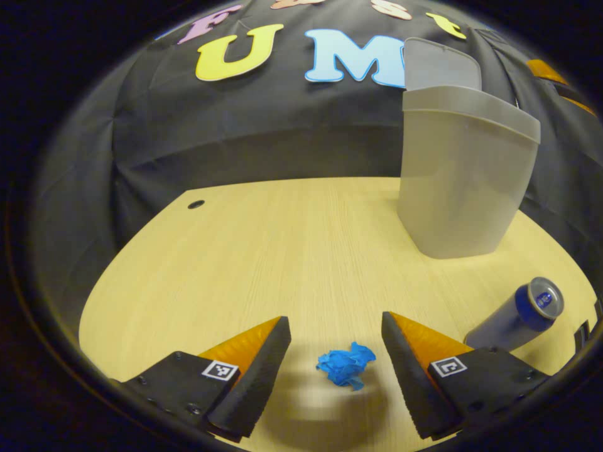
### Depth reading at pixel (488, 231)? Give it in inches. Leave out the unit.
8.7

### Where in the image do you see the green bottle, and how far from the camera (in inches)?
Not in frame

